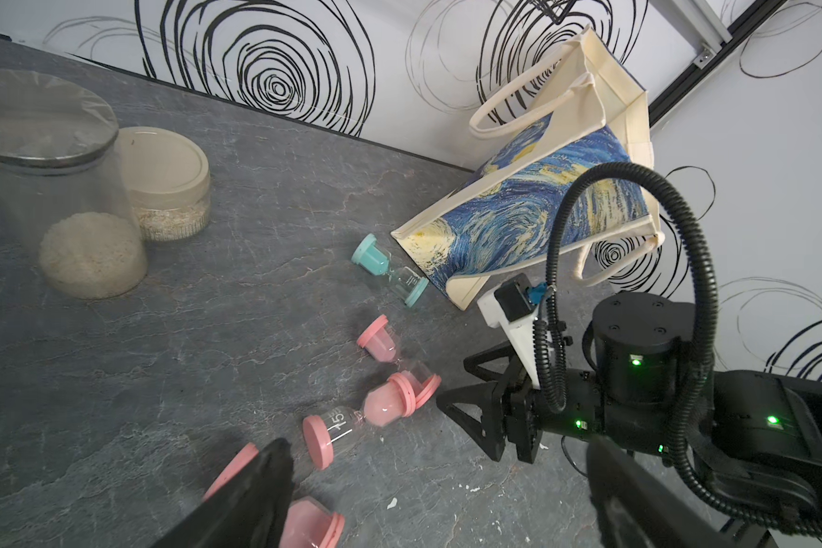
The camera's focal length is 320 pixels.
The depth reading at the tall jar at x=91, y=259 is 24.4 centimeters.
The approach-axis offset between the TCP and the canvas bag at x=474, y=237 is 38.1 centimeters.
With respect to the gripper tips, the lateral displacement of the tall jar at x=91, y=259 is 26.9 centimeters to the left.
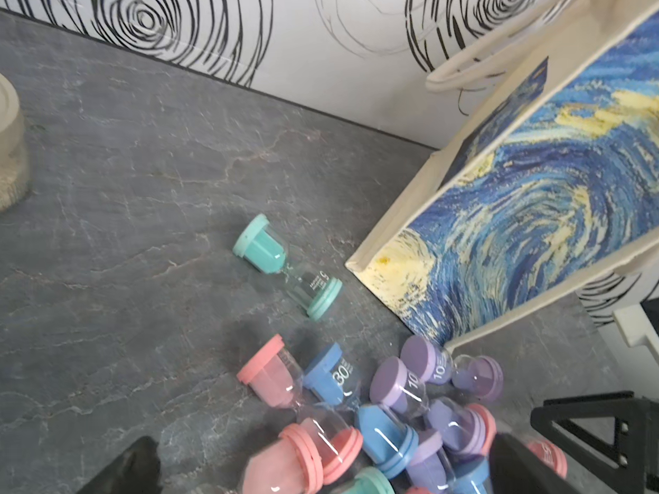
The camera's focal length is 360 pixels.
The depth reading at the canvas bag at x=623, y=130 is 25.1 centimeters.
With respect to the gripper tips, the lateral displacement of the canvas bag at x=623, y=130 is 21.4 centimeters to the right.
